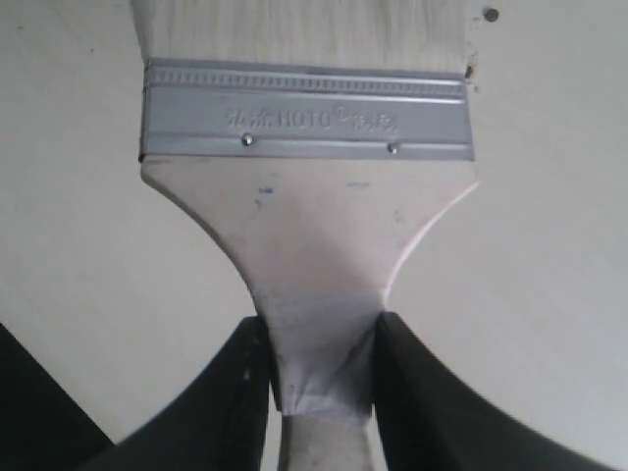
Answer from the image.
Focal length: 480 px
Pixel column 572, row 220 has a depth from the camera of 31cm.
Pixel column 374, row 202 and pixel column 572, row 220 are 24cm apart.
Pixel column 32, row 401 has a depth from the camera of 36cm.
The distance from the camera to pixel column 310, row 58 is 12cm.
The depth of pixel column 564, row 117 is 30cm.
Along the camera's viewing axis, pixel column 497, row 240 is 31cm out.
